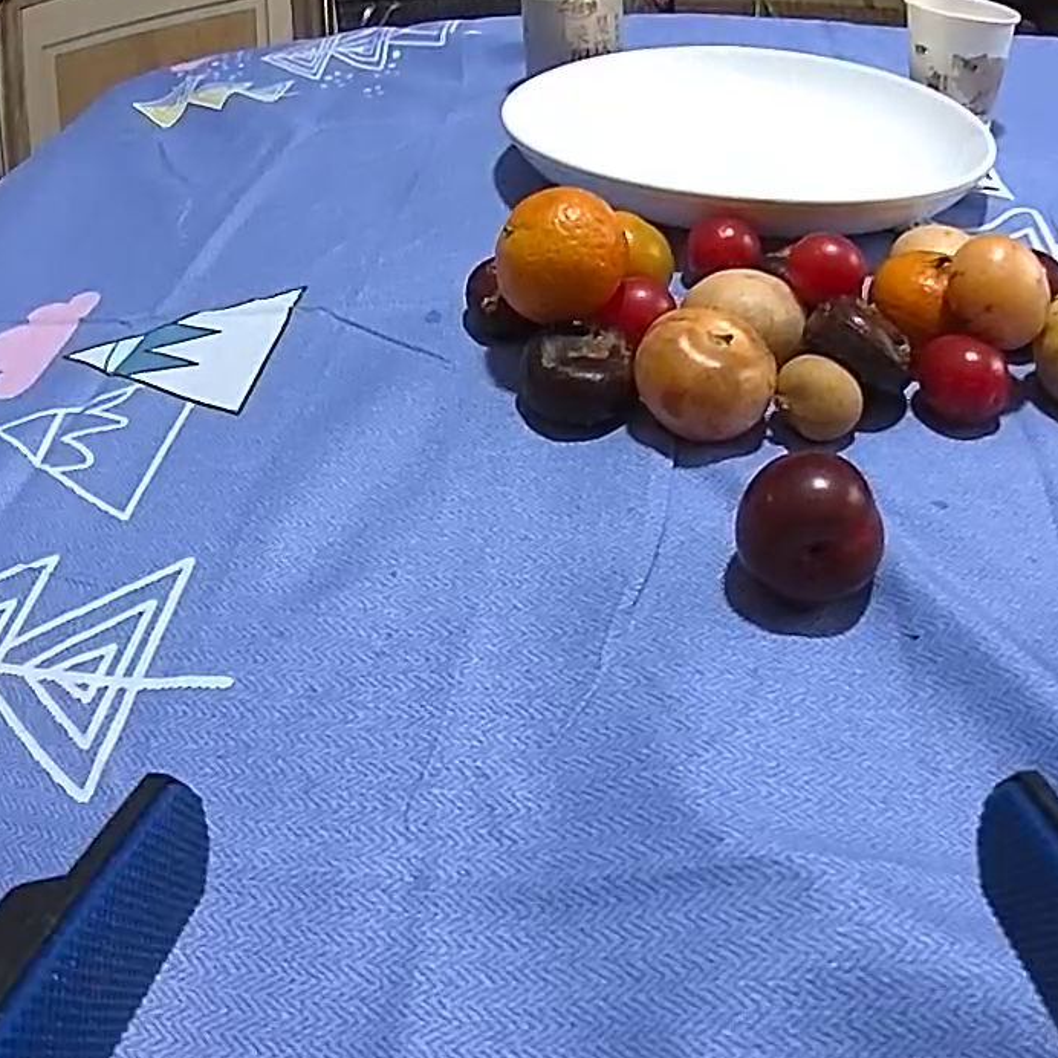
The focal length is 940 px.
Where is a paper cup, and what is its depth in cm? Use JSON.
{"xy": [956, 35], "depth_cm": 47.0}
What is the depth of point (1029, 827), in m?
0.098
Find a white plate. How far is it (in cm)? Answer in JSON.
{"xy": [684, 132], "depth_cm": 49.5}
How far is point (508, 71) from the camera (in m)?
0.608
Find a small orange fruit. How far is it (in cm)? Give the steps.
Pixel: (566, 249)
Opposite edges: (510, 305), (609, 207)
Span in pixels = √((609 − 510)² + (305 − 207)²) = 139 px
Real span ≈ 4.9 cm
Depth = focal length × real span / span in pixels = 940 × 4.9 / 139 = 33.1 cm
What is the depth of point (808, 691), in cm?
23.3
